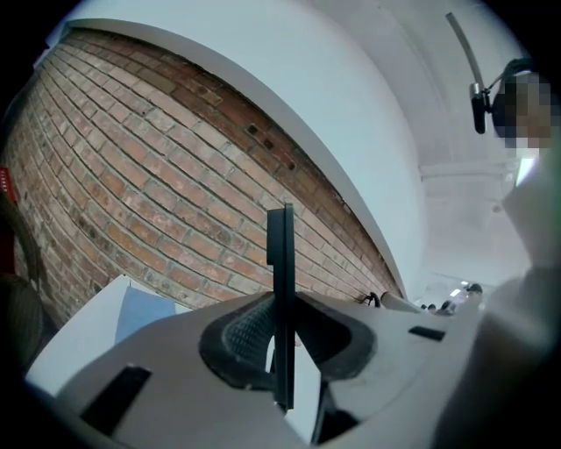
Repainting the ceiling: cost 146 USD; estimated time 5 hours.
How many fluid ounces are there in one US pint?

There are 16 US fluid ounces in one US liquid pint.

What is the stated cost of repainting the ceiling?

146 USD

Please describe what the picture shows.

The picture is a tilted wide-angle view of an indoor space with a brick wall and a white ceiling, showing a slim black object upright by the gripper's dark fingers and a person at the upper right.

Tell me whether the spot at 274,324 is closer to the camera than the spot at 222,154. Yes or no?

yes

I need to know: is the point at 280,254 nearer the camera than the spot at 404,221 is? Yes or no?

yes

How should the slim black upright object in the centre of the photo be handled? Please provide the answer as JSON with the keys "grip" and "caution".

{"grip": "Hold it firmly but gently by its narrow sides.", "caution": "Avoid bending or twisting it, as it appears thin."}

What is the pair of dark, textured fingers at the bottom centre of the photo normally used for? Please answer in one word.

Gripping

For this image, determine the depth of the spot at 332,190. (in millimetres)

583

